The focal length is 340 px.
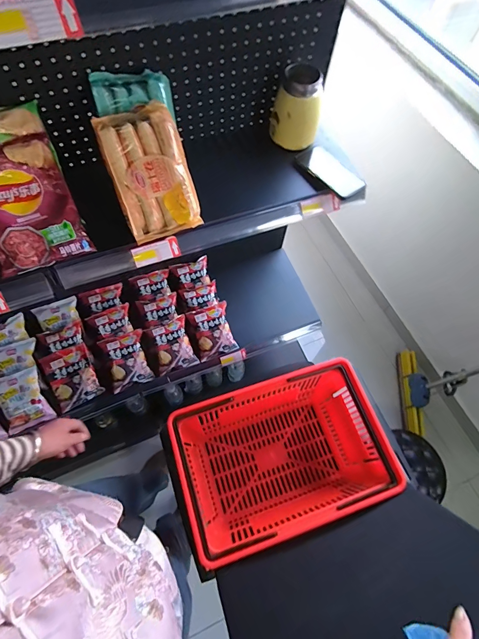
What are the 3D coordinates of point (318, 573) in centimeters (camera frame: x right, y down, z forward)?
(14.7, 47.4, 63.8)

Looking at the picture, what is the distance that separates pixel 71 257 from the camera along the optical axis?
2.115 ft

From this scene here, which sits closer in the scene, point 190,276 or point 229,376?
point 190,276

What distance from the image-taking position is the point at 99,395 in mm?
1079

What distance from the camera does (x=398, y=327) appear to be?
1576 mm

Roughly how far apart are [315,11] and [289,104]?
0.16 m

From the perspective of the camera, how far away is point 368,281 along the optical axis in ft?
5.41

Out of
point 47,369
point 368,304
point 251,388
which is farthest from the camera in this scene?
point 368,304

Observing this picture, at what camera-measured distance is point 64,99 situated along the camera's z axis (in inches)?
24.50

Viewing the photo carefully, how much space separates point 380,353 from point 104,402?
4.027 feet

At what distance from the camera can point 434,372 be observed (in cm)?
135.0

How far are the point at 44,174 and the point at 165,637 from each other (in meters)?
0.69

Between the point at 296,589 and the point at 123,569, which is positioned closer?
the point at 123,569

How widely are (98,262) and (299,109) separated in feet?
1.70

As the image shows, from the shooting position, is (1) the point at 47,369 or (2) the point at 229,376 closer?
(1) the point at 47,369

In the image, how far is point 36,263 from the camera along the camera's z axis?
62.3 cm

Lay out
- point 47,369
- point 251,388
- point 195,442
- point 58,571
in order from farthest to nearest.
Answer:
point 47,369
point 195,442
point 251,388
point 58,571

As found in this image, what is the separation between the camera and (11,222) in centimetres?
60.0

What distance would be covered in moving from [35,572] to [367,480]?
0.74m

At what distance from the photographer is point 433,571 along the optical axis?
55.3 cm

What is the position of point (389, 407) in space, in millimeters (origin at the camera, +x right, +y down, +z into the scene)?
(651, 384, 1481)

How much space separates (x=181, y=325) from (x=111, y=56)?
0.71m

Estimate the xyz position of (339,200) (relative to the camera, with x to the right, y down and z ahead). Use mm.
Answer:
(221, -264, 754)
